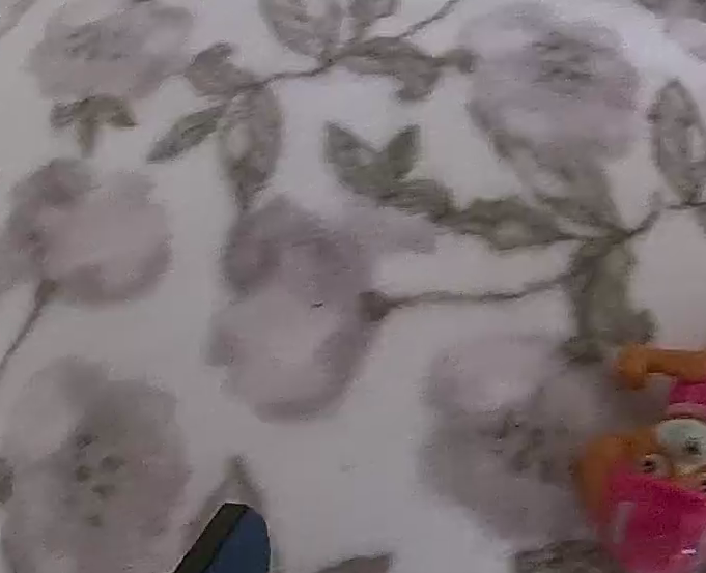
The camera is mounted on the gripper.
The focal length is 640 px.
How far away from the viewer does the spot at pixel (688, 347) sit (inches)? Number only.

6.7

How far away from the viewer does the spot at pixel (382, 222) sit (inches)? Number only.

7.4

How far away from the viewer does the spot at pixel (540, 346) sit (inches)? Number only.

6.8

